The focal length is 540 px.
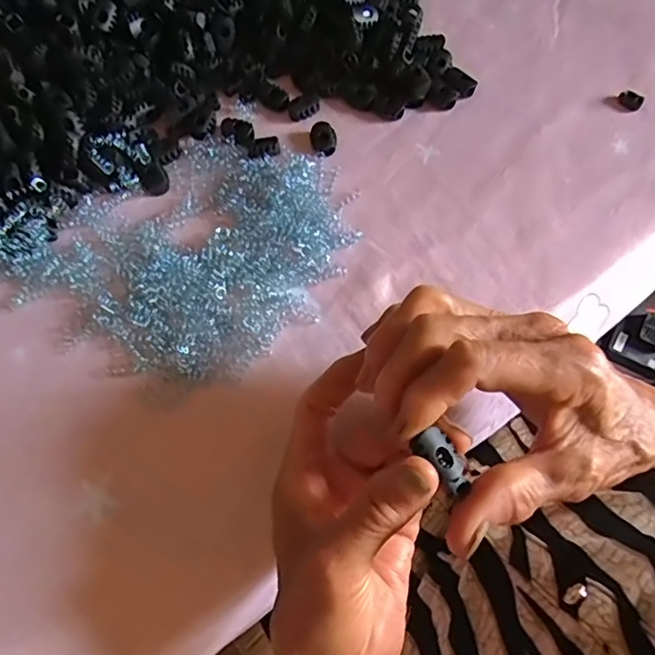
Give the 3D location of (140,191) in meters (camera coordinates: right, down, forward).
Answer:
(-0.122, -0.088, 0.355)

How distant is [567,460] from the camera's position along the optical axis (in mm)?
211

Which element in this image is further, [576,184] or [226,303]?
[576,184]

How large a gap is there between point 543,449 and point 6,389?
28.8 cm

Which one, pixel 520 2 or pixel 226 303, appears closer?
pixel 226 303

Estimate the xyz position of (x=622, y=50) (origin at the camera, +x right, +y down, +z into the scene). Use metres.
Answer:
(0.207, -0.194, 0.382)

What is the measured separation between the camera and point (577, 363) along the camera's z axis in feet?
0.666

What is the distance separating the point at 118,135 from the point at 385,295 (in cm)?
20.2

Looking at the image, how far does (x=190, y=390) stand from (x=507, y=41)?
0.332 meters

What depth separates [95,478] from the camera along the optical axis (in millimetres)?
293

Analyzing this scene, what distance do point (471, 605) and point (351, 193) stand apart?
0.256m

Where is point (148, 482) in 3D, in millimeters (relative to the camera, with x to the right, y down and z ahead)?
(-97, 84, 295)

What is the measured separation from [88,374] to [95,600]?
0.390 feet

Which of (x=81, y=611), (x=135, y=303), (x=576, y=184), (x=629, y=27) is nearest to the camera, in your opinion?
(x=81, y=611)

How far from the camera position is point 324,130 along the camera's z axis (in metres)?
0.360

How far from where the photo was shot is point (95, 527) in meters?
0.284

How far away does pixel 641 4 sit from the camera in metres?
0.406

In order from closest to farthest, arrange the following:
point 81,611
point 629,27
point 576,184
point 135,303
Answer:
point 81,611
point 135,303
point 576,184
point 629,27

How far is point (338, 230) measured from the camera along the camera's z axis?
1.107 ft

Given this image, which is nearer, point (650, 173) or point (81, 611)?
point (81, 611)

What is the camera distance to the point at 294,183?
0.346 meters

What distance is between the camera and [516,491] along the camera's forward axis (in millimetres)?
203

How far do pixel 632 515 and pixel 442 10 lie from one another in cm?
36.4
